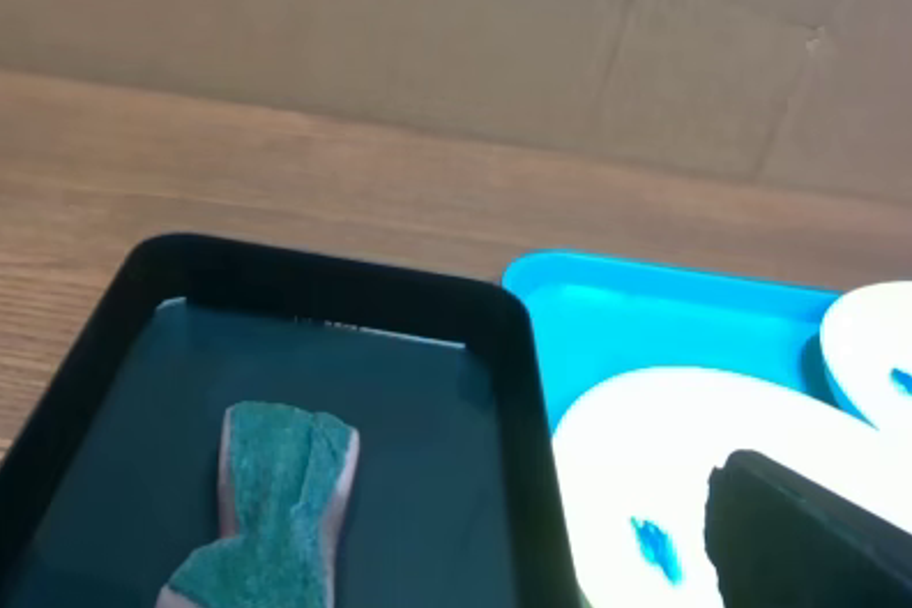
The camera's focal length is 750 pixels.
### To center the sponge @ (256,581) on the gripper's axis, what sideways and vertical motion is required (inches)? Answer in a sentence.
In gripper coordinates, pointing the fingers straight at the sponge @ (256,581) calls for a shift of 1in left and 5in down.

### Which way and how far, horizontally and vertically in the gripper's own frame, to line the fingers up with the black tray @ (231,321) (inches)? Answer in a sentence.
The alignment correction needed for the black tray @ (231,321) in the gripper's own frame is 2in left and 5in down.

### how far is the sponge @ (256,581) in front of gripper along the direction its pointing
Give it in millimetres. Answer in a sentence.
Measured along the approach axis, the fingertips are short of the sponge @ (256,581) by 86mm.

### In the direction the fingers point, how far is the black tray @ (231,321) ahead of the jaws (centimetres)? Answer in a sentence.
The approach depth from the fingertips to the black tray @ (231,321) is about 24cm.

